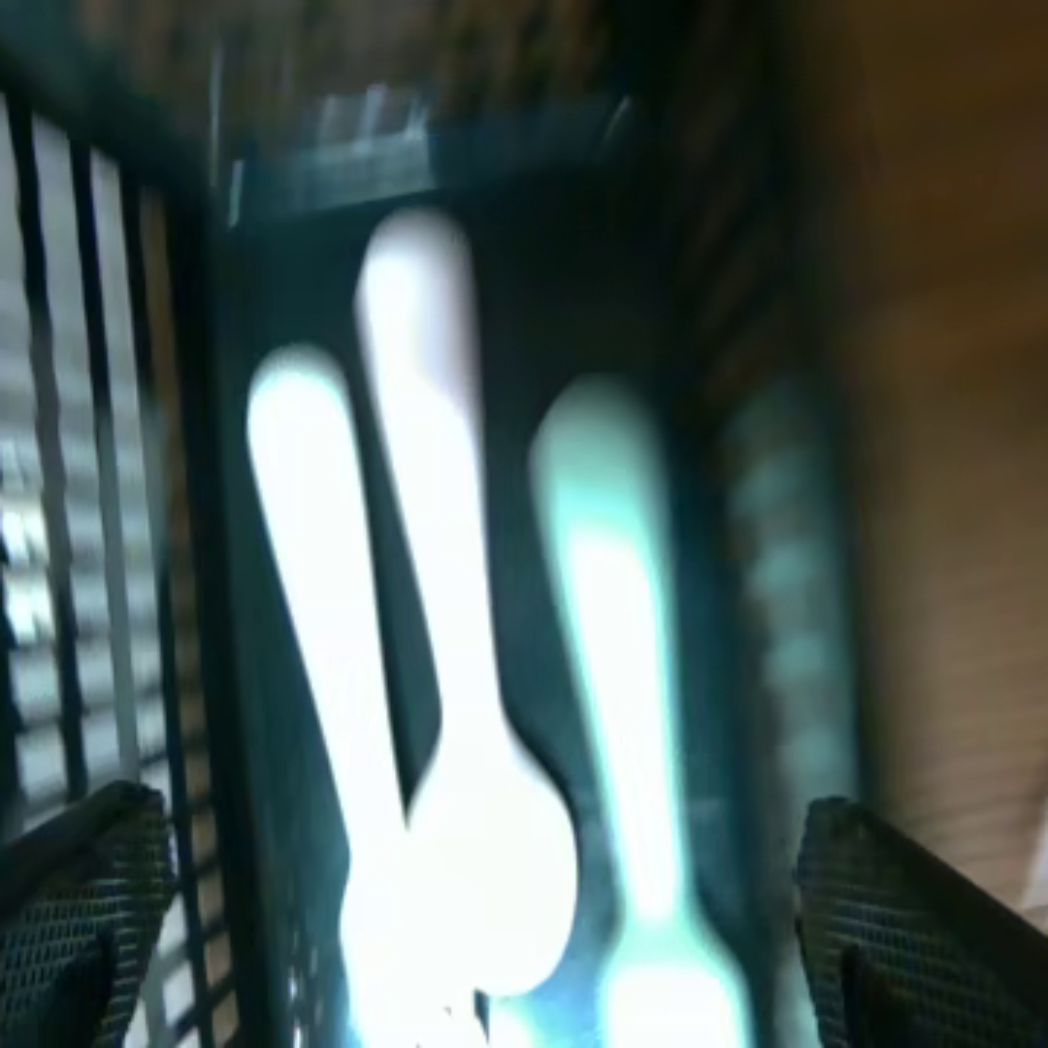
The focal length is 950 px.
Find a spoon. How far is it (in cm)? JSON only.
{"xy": [490, 816], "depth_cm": 19.3}
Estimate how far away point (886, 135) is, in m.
0.196
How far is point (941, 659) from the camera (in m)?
0.191
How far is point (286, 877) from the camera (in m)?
0.201
